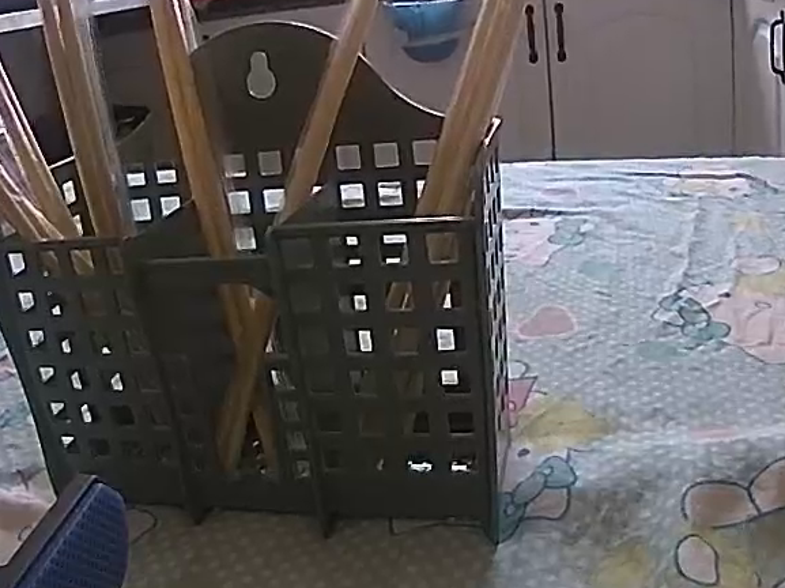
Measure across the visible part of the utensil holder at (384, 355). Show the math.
True size ≈ 17.5 cm
Edges: (230, 507), (261, 24)
Size in pixels = √((261 - 230)² + (507 - 24)²) = 484 px
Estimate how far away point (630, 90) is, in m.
1.782
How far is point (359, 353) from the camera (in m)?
0.250
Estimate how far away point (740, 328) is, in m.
0.387
